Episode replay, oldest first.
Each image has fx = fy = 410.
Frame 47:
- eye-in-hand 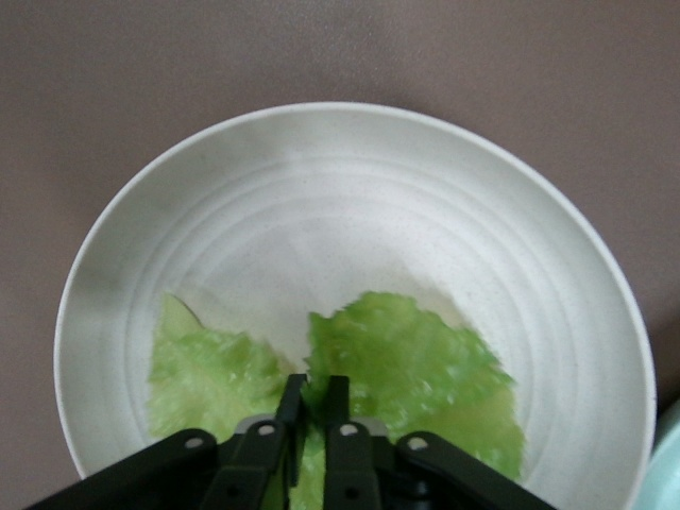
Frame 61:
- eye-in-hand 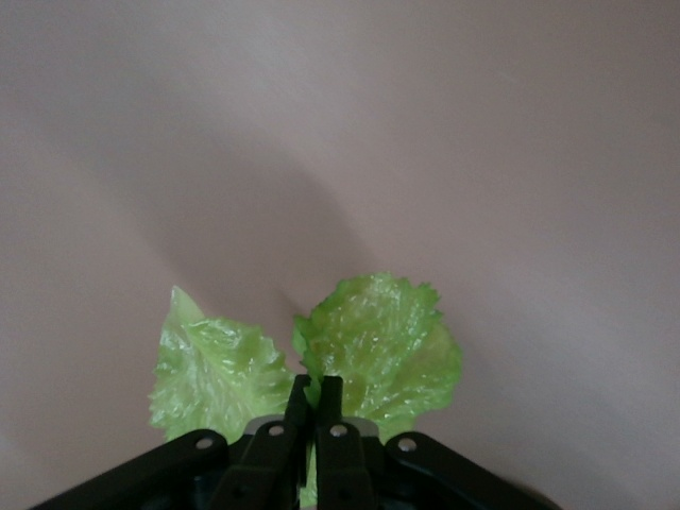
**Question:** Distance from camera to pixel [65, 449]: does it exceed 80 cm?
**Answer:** No

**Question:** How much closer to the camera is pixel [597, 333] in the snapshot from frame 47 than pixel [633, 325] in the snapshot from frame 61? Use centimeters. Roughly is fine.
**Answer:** 16

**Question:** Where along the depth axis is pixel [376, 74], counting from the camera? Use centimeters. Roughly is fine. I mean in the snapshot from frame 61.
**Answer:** 29

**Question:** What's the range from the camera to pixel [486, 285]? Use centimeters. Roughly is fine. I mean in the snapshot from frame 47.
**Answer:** 16

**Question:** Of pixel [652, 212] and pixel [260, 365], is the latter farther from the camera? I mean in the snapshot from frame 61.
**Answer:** No

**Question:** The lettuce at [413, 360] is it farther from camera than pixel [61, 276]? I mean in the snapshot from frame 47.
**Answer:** No

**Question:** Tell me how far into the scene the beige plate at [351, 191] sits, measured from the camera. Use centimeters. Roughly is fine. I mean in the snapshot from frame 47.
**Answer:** 16

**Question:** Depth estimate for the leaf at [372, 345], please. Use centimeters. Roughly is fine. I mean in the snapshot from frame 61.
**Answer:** 17

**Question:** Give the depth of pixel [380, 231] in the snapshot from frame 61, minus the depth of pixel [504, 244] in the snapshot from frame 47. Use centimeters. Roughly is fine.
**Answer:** 16

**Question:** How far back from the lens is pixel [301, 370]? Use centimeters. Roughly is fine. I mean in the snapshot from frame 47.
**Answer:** 18

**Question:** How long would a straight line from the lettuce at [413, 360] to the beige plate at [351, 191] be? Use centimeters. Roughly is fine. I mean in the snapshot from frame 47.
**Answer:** 7

